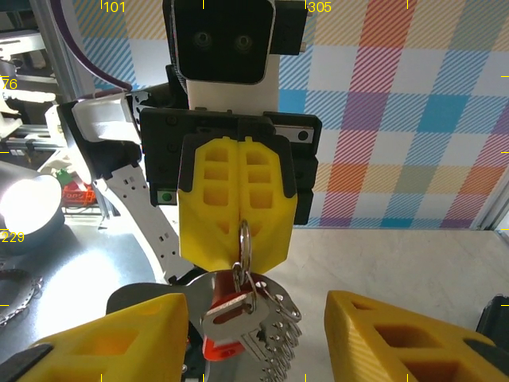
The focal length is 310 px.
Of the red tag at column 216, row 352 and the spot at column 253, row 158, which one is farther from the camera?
the spot at column 253, row 158
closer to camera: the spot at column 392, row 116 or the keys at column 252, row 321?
the keys at column 252, row 321
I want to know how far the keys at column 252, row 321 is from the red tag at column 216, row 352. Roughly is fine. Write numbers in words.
one inch
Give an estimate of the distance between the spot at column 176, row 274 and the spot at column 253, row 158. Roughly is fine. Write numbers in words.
fifteen inches
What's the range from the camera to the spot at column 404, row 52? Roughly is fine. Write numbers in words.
twenty-four inches
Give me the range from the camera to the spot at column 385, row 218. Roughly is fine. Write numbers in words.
thirty-four inches
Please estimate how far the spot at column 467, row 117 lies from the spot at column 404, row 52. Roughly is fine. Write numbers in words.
nine inches
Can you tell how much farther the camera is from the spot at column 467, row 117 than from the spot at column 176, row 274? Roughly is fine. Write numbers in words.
eight inches
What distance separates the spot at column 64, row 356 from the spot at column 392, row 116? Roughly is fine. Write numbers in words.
twenty-nine inches
